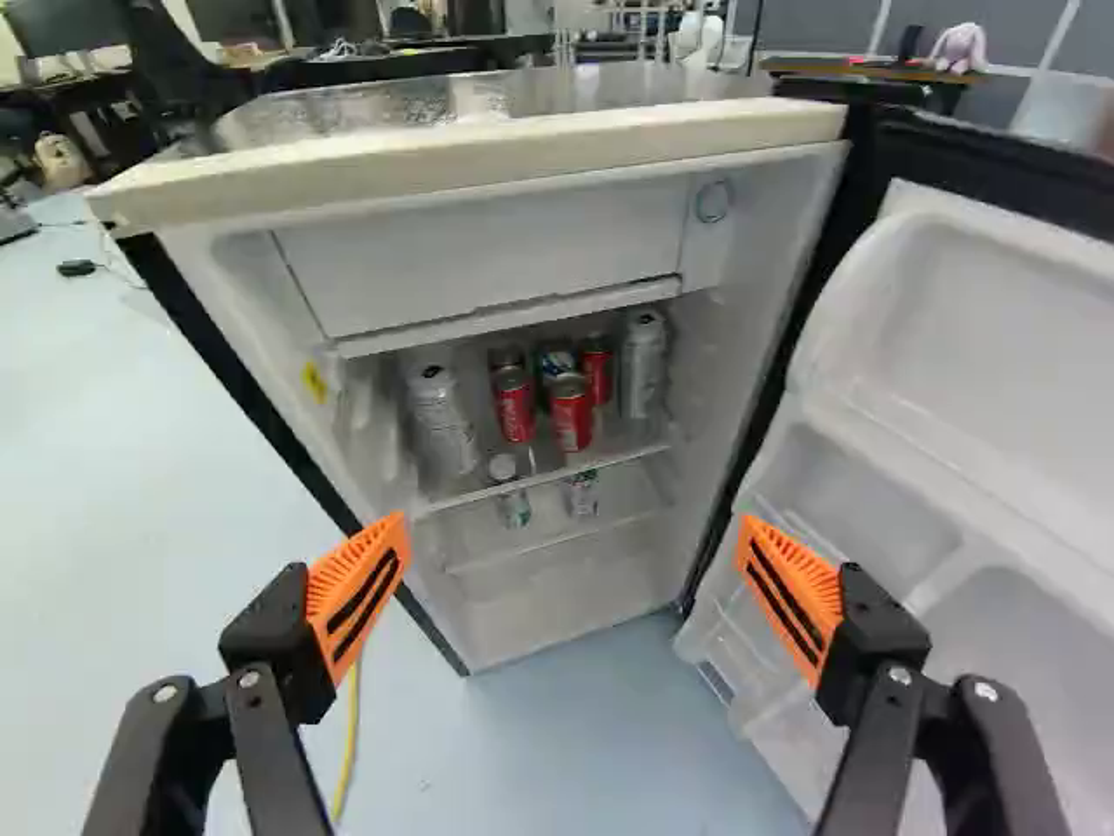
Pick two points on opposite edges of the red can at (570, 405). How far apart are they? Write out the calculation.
Real size ≈ 10.8 cm
Edges: (570, 375), (570, 451)
Size in pixels = 451 - 375 = 76 px
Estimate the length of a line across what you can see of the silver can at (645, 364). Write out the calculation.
Real size ≈ 5.8 cm
Edges: (622, 363), (664, 365)
Size in pixels = √((664 - 622)² + (365 - 363)²) = 42 px
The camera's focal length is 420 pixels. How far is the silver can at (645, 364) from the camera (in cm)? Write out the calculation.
Distance = focal length · real size / size in pixels = 420 · 5.8 / 42 = 58.0 cm
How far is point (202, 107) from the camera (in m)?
1.317
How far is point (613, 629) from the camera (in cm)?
81.8
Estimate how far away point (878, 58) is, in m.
2.287
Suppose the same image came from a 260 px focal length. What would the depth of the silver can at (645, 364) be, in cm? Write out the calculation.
Distance = focal length · real size / size in pixels = 260 · 5.8 / 42 = 35.9 cm
